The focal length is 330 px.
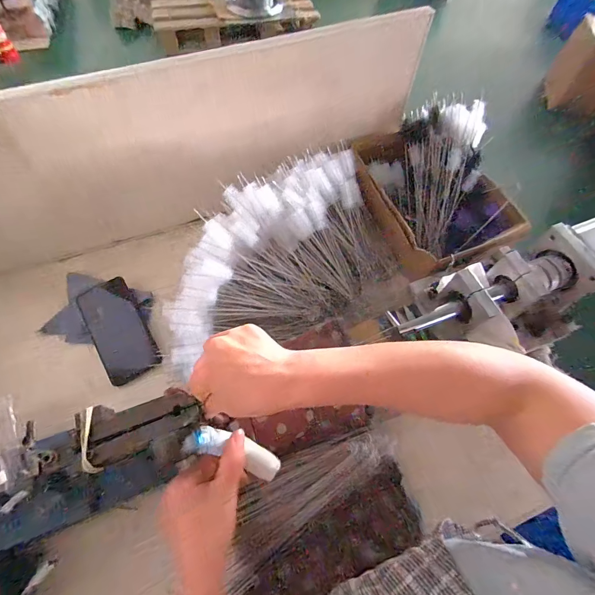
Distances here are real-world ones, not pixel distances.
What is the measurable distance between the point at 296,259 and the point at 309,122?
0.864ft

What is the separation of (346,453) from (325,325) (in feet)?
0.543

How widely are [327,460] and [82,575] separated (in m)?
0.329

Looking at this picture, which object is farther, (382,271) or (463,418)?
(382,271)

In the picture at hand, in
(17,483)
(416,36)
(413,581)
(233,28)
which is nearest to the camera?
(413,581)

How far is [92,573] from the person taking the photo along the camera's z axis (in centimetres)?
41.7

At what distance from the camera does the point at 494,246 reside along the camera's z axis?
51.5 cm

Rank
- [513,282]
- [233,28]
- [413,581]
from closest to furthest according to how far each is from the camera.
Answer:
1. [413,581]
2. [513,282]
3. [233,28]

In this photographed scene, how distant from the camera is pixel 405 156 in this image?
0.610 m

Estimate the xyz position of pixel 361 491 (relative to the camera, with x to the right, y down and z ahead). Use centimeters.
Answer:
(7.8, 23.4, 41.6)

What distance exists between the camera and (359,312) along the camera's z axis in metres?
0.545

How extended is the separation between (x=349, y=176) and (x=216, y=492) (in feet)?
1.561

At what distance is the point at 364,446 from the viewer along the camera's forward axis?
0.433 meters

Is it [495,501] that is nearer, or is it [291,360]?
[291,360]

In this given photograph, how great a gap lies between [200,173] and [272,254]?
0.258 metres

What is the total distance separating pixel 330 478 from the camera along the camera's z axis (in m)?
0.424

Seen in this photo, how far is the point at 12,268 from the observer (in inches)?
21.46

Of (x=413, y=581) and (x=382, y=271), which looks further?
(x=382, y=271)

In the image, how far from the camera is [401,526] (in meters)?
0.404

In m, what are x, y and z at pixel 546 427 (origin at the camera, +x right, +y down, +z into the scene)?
(0.183, 0.095, 0.253)

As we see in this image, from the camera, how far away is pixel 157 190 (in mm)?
599

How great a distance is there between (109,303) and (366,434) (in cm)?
43.1

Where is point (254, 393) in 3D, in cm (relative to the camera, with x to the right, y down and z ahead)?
(-3.5, 7.7, 27.1)
